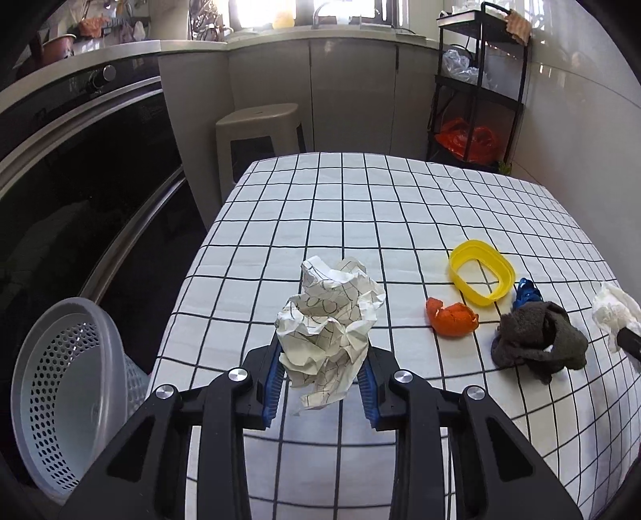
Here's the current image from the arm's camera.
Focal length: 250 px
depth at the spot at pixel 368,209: 30.1 centimetres.
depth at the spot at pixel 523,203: 32.5 centimetres.
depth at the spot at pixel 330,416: 14.4 centimetres.
